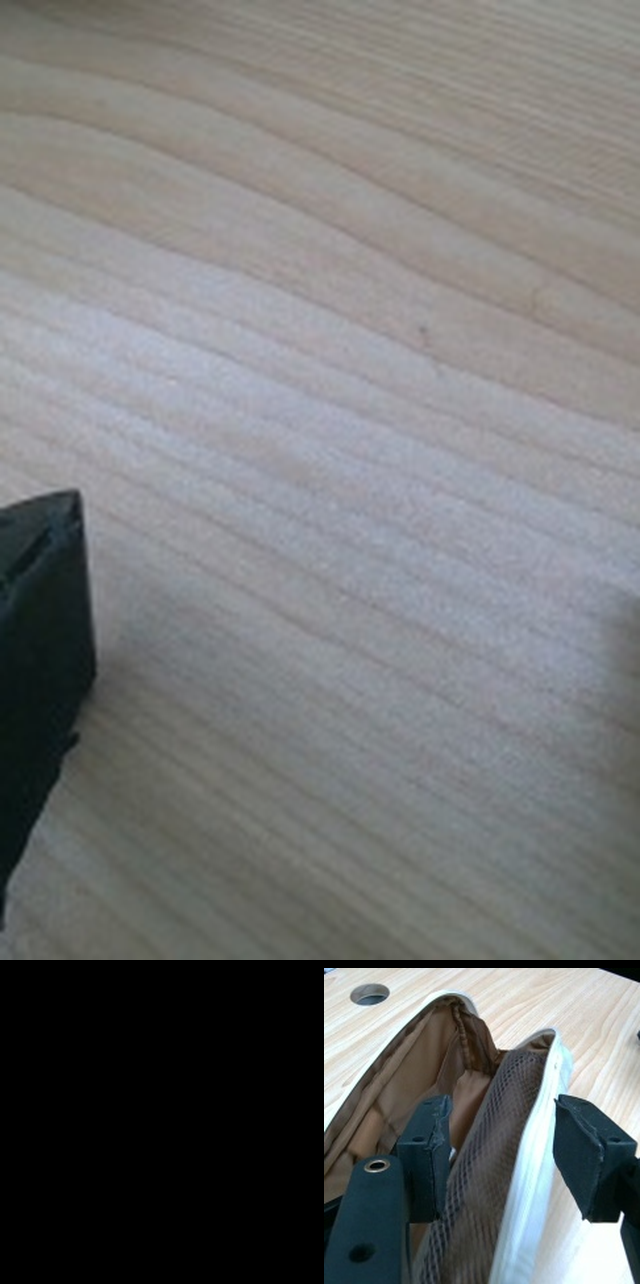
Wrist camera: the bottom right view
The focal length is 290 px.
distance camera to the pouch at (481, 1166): 178 millimeters
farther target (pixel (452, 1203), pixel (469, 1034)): pixel (469, 1034)
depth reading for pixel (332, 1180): 141 millimeters
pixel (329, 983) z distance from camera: 381 millimeters
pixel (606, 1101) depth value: 281 millimeters
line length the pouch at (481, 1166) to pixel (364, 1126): 72 millimeters
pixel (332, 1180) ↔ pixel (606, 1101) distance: 246 millimeters
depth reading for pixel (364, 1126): 150 millimeters
